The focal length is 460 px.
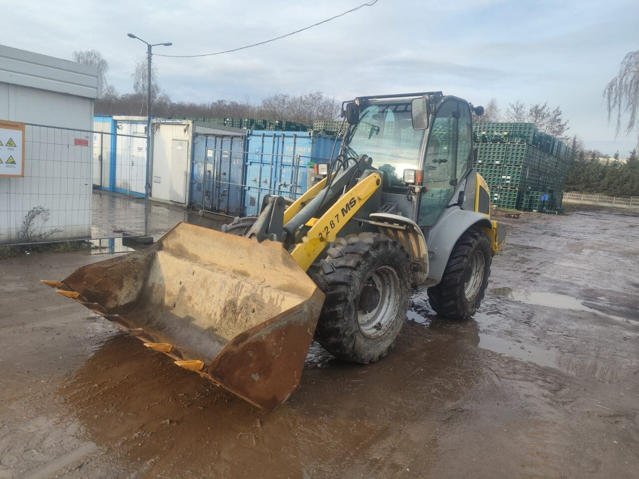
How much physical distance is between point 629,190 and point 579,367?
37324 mm

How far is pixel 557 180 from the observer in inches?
1058

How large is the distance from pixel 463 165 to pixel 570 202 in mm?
35907

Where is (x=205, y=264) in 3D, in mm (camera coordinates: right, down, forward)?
(-1047, 232, 4199)

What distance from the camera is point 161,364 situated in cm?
399

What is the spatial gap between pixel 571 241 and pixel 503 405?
12.9 meters

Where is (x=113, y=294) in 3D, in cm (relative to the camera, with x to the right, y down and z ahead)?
(-197, 52, 434)

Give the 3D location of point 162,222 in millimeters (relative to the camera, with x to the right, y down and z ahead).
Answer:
(-4255, -455, 12383)

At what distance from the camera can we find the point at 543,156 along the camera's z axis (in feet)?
77.8

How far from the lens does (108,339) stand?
4.45 m

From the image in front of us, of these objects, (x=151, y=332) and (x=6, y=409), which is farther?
(x=151, y=332)

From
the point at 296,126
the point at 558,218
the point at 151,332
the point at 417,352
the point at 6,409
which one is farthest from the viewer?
the point at 558,218

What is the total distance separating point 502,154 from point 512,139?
0.83 meters

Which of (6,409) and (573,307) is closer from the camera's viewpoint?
(6,409)

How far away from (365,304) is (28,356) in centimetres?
303

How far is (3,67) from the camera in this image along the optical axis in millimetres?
7086

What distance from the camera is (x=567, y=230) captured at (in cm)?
1798

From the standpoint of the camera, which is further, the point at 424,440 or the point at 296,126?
the point at 296,126

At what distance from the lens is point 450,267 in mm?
5629

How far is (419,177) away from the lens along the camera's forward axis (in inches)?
194

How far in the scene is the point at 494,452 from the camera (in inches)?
127

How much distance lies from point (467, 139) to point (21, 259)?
695cm

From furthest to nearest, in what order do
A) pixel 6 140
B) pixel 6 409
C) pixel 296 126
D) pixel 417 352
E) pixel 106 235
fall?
1. pixel 296 126
2. pixel 106 235
3. pixel 6 140
4. pixel 417 352
5. pixel 6 409
